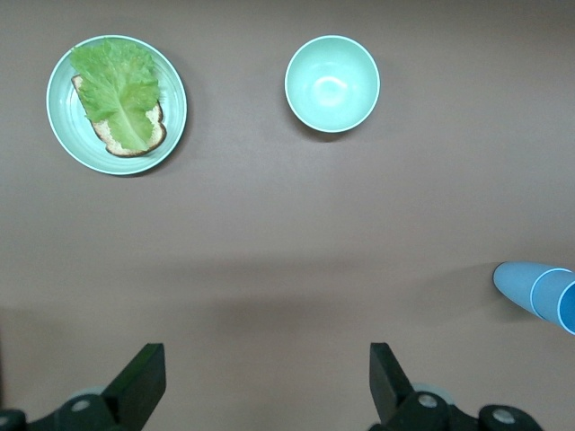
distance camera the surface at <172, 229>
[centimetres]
54.5 centimetres
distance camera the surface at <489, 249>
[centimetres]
57.6 centimetres
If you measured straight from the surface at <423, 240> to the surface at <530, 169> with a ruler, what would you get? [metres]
0.211 metres
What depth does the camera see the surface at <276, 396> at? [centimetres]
58.1 centimetres
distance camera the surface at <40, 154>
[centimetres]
52.3 centimetres
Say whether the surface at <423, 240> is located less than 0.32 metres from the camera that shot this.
no
